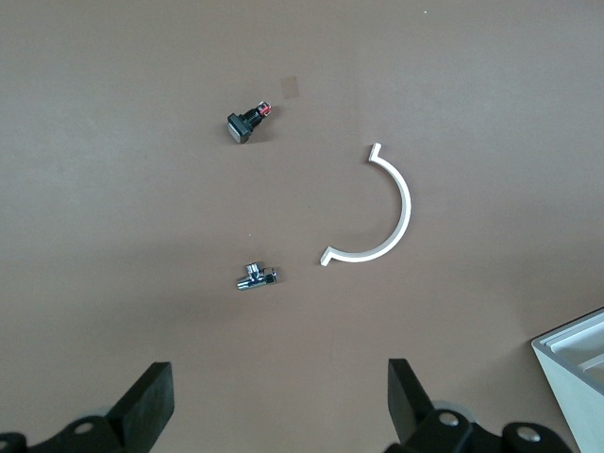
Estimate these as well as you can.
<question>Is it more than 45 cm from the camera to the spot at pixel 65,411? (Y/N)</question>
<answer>Y</answer>
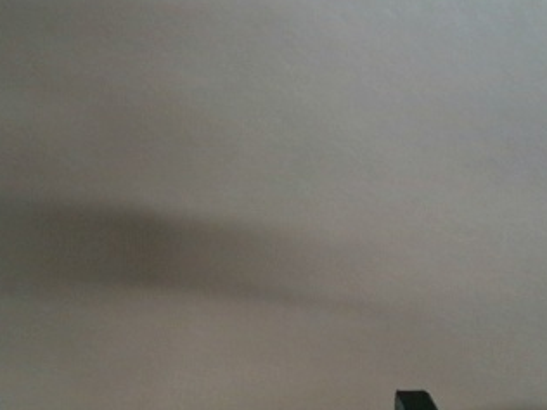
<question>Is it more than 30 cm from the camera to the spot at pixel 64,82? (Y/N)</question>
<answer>N</answer>
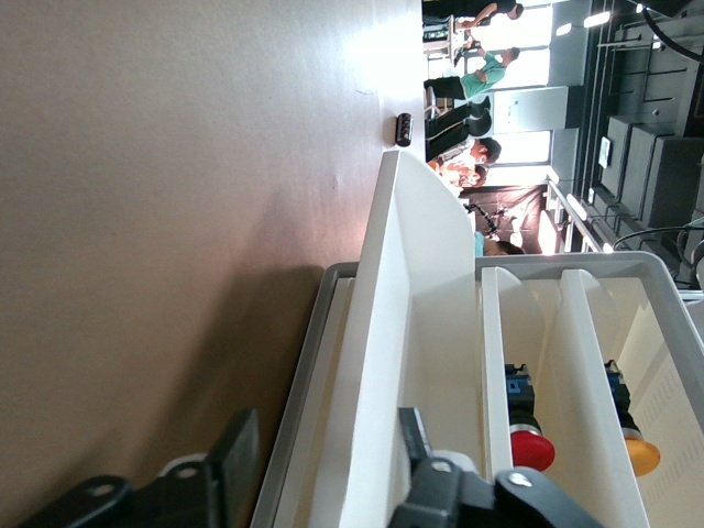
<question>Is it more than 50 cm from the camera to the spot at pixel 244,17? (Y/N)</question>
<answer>N</answer>
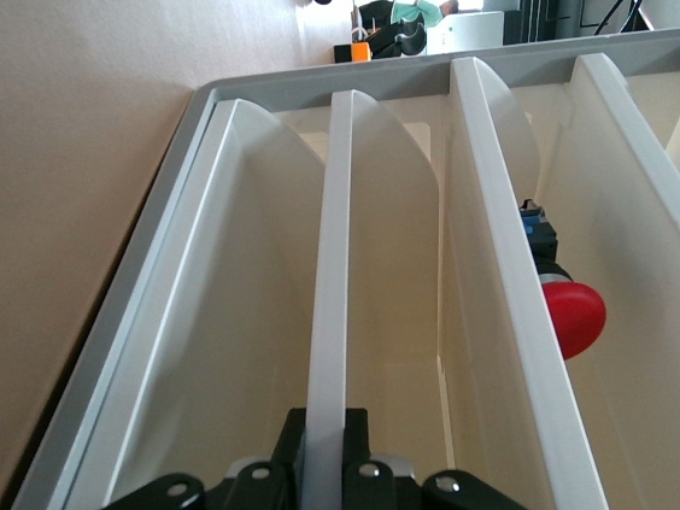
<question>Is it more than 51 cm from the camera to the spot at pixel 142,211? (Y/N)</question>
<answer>N</answer>
